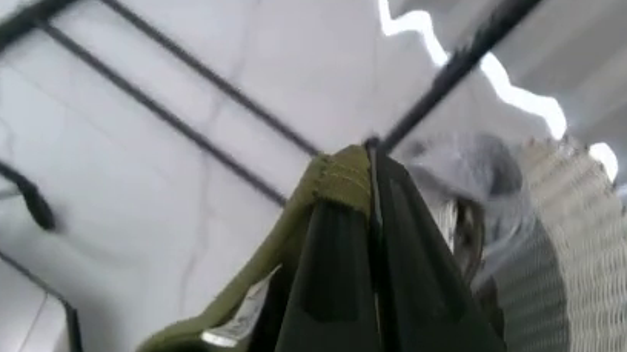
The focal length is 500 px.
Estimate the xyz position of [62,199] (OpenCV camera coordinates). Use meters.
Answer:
(-0.452, 0.042, 0.895)

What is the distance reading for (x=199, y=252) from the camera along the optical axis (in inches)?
36.85

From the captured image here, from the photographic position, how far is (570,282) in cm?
77.4

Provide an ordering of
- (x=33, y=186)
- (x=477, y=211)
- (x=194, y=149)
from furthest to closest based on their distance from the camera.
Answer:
(x=194, y=149), (x=33, y=186), (x=477, y=211)

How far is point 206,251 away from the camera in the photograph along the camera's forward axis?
943mm

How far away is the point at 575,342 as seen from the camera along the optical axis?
734 mm

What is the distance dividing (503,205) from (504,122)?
36.03 inches

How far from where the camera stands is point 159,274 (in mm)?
898

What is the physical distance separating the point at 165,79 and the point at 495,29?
724 mm

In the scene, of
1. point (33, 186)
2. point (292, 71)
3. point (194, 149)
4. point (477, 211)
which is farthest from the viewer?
point (292, 71)

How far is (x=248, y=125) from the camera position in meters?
1.086

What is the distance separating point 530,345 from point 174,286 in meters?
0.629

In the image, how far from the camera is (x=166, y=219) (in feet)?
3.094

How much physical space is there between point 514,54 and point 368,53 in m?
0.387

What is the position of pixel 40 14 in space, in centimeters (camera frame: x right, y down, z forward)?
(-55.5, -32.9, 101.3)

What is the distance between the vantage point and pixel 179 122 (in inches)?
40.59

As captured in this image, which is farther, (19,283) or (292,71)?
(292,71)

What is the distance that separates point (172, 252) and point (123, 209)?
0.122m

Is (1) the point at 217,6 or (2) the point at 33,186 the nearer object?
(2) the point at 33,186

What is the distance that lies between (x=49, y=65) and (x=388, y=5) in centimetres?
85.4

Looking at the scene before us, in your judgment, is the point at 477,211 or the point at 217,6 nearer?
the point at 477,211

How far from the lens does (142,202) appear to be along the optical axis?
3.090 ft

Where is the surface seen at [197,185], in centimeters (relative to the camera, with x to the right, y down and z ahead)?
(-22.9, 1.8, 99.0)
